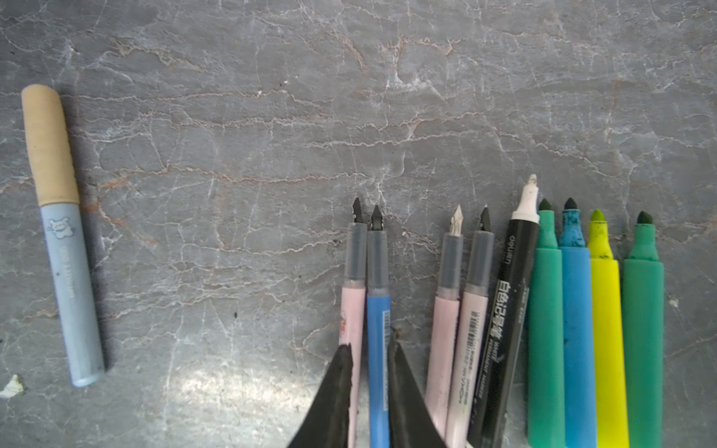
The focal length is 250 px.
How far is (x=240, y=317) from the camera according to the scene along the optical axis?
0.128 meters

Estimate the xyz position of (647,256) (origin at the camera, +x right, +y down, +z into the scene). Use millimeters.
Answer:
(150, 21, 136)

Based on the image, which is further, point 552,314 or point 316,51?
point 316,51

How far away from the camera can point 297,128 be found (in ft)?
0.466

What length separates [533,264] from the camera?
0.129 metres

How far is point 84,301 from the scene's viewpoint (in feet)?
0.385

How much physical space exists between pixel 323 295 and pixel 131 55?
0.534 ft

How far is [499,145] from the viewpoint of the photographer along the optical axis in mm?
149

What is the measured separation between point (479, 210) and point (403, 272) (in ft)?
0.178

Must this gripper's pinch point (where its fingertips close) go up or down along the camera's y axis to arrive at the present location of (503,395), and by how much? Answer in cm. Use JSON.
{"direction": "down", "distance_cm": 3.0}

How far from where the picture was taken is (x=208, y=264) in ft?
0.426

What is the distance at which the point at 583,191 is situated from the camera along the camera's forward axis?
0.491ft

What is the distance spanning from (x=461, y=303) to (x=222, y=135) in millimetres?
155

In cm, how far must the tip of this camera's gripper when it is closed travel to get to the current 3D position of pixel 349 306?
3.2

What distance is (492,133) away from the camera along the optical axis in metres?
0.150

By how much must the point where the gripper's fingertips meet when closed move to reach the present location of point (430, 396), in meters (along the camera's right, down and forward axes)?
(0.032, 0.033, 0.031)

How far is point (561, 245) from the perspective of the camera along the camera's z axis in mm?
138

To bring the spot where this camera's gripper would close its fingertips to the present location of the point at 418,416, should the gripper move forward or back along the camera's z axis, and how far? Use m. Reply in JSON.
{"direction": "back", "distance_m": 0.033}

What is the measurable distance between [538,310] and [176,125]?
8.27 inches

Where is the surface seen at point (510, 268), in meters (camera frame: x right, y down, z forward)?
(0.073, 0.025, 0.130)

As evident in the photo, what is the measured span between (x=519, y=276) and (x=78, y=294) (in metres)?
0.209

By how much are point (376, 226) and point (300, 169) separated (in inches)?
2.01

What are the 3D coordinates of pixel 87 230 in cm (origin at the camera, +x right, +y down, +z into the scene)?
(-14.0, 0.7, 12.7)

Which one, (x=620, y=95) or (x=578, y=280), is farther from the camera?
(x=620, y=95)

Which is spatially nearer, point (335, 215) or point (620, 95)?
point (335, 215)
